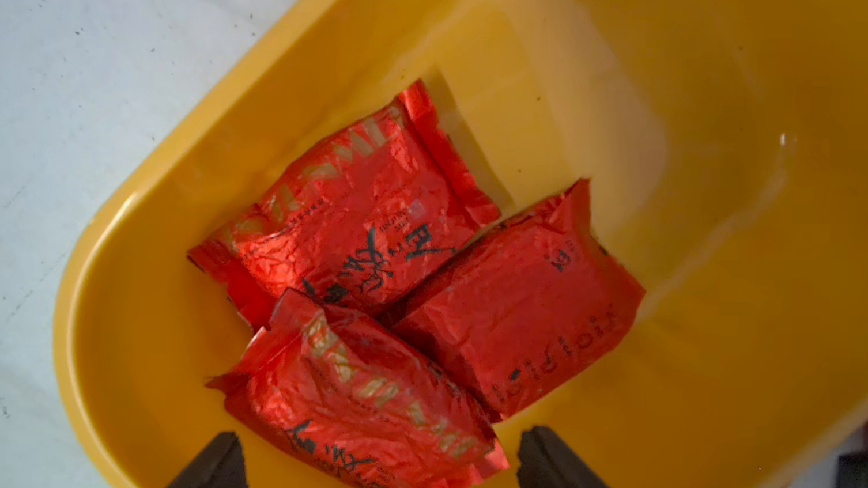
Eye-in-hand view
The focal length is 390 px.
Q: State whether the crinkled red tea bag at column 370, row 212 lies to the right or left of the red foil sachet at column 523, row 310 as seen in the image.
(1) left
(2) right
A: (1)
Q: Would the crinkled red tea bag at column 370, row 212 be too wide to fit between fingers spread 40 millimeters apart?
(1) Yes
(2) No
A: (1)
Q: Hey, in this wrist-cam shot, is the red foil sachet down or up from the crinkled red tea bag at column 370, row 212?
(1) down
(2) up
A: (1)
